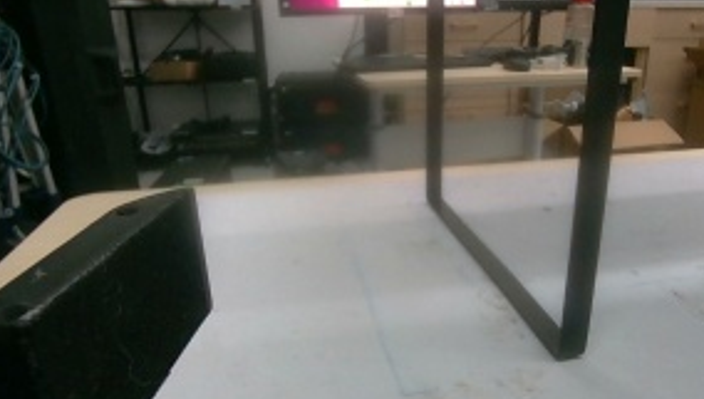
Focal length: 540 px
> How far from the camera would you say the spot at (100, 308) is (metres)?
Estimated at 0.069 m.
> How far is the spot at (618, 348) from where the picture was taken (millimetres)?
217 mm from the camera.
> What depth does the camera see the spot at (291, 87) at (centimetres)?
220.6 cm.
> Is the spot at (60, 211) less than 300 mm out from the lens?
no
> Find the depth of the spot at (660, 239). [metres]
The depth is 0.313 m.
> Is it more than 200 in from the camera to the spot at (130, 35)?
no
